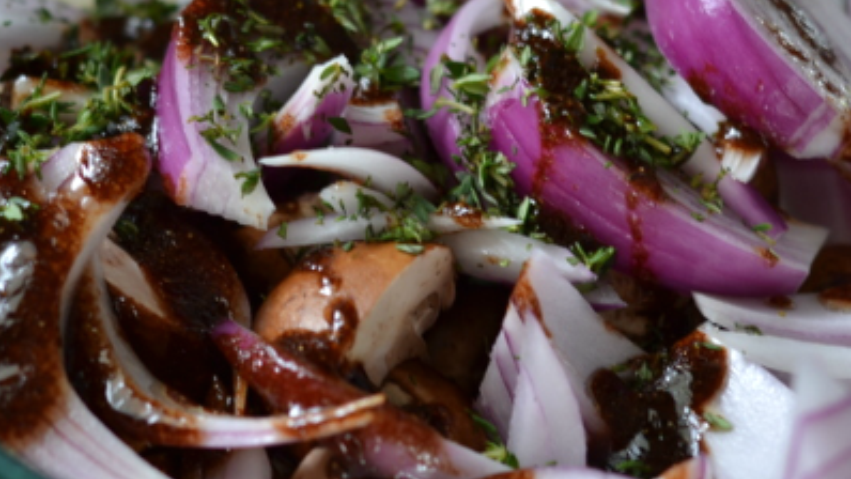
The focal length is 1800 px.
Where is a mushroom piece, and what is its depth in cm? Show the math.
Location: (360, 306)
Opposite edges: (257, 330), (454, 283)
Span in pixels = √((454 - 257)² + (330 - 283)²) = 203 px
Real span ≈ 3.4 cm
Depth = focal length × real span / span in pixels = 1800 × 3.4 / 203 = 30.1 cm
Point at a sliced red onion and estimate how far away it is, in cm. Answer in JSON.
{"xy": [24, 319], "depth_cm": 27.4}
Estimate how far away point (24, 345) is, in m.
0.272
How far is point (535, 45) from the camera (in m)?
0.321
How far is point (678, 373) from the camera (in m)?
0.300
